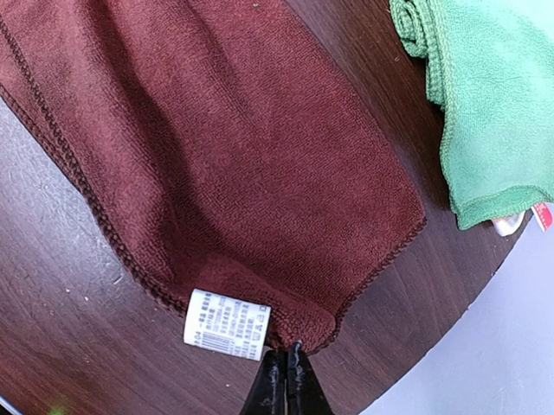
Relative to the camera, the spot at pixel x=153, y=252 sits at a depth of 12.0 centimeters.
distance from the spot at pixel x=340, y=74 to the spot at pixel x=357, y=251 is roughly 9.4 centimeters
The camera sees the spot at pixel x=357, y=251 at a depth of 15.4 centimeters.
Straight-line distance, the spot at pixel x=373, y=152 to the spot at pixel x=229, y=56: 8.8 centimeters.
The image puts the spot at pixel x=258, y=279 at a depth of 13.3 centimeters.
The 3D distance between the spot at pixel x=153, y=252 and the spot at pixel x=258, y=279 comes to 4.9 centimeters.
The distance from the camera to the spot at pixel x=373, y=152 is 14.9 centimeters.
